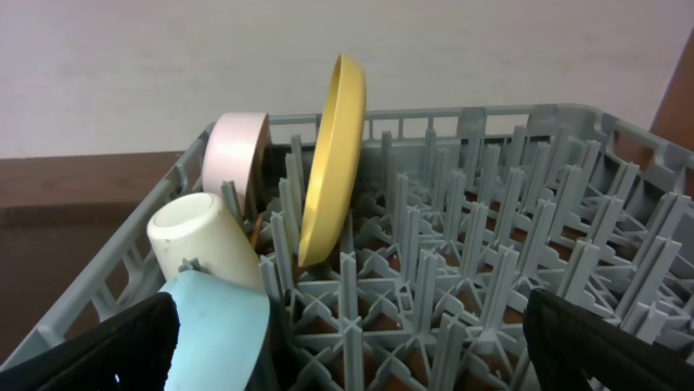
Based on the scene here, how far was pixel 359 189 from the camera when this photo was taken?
448 mm

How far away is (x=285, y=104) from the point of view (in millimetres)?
590

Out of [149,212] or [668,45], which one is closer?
[149,212]

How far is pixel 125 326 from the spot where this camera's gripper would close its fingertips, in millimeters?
51

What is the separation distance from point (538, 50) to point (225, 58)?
496 mm

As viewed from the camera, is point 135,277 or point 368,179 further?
point 368,179

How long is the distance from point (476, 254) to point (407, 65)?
0.366m

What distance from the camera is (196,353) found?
0.520 feet

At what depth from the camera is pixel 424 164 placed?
466 millimetres

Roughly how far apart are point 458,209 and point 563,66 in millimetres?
398

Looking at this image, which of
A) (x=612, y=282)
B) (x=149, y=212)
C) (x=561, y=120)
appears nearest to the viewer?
(x=149, y=212)

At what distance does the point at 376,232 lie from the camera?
37.0cm

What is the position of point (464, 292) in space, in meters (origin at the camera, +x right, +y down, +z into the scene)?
(0.104, 0.085, 0.301)

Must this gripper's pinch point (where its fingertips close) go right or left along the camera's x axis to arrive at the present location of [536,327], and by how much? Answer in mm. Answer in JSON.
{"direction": "right", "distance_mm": 50}

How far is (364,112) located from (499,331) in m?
0.189

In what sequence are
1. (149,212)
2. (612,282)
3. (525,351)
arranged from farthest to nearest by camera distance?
(612,282)
(149,212)
(525,351)

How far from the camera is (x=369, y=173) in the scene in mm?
468

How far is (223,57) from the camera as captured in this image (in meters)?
0.551

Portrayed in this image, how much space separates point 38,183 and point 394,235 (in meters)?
0.539

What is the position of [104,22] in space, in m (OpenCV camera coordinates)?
(-0.360, -0.258, 0.525)

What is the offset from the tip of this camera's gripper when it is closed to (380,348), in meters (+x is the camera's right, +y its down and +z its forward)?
(0.027, 0.078, 0.163)

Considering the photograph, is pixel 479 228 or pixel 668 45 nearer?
pixel 479 228

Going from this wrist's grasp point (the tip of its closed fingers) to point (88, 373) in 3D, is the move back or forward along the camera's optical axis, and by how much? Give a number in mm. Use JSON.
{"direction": "back", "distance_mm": 31}

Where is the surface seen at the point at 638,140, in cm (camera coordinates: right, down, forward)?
(31.1, -5.6, 36.7)

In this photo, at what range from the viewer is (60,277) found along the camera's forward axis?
1.145 feet

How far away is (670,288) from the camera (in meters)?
0.310

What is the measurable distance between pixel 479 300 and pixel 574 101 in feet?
1.583
